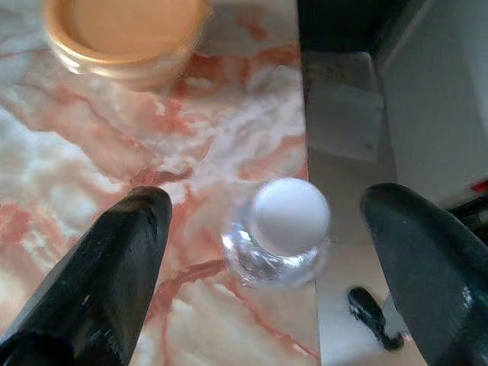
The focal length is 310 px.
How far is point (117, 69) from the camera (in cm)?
22.3
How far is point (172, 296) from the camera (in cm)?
22.6
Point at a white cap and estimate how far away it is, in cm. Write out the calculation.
Position in the image: (290, 220)
Edges: (287, 255), (294, 178)
Apparent size = √((294 − 287)² + (255 − 178)²) = 77 px
Actual size ≈ 2.9 cm
Distance = focal length × actual size / apparent size = 310 × 2.9 / 77 = 11.7 cm
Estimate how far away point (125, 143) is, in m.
0.266
